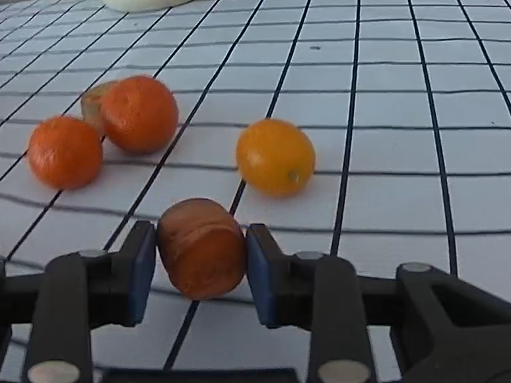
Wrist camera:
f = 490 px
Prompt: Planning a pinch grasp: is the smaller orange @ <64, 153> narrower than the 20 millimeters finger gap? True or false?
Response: false

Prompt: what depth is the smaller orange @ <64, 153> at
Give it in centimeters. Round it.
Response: 24 centimeters

